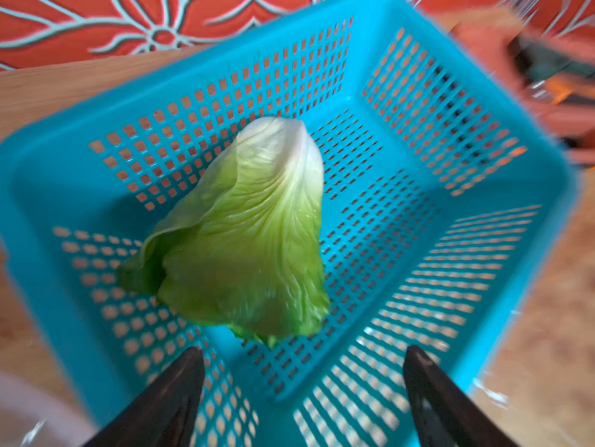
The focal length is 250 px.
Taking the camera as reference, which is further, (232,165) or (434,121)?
(434,121)

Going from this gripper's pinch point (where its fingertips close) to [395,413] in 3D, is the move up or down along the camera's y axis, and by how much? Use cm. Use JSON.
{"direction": "down", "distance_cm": 5.4}

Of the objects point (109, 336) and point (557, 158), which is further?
point (557, 158)

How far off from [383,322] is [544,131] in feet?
0.694

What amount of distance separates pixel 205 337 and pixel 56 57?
32.8 centimetres

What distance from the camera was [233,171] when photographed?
0.562 feet

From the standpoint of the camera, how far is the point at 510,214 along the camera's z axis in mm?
226

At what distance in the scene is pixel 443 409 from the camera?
2.72 inches

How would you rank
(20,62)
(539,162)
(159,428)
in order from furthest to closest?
(20,62) → (539,162) → (159,428)

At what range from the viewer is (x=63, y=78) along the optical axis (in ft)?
0.880

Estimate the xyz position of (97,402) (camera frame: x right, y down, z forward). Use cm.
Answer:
(-8.5, 7.1, 11.1)

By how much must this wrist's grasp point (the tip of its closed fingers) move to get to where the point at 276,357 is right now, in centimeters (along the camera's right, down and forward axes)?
(-2.0, 6.1, 12.5)

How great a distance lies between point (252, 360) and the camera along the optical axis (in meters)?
0.217

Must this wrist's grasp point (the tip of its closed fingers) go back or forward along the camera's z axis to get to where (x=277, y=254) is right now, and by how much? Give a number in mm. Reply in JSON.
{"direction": "forward", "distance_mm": 58}

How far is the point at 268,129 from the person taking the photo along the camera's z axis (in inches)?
8.06

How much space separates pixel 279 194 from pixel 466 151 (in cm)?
21.9

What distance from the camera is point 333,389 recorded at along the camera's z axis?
19.3 cm

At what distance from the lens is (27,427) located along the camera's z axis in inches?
5.14

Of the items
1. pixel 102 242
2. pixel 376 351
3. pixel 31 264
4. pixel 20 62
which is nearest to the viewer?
pixel 31 264

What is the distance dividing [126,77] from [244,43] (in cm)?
18.4

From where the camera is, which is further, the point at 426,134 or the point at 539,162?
the point at 426,134

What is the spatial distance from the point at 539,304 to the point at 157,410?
0.383 m

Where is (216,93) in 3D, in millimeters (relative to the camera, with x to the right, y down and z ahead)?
(-62, -94, 192)

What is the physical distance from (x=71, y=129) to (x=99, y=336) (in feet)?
0.361

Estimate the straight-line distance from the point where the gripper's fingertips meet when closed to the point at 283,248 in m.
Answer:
0.070

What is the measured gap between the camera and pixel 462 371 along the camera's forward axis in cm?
14.1

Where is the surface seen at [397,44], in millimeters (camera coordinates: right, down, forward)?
(104, -175, 254)
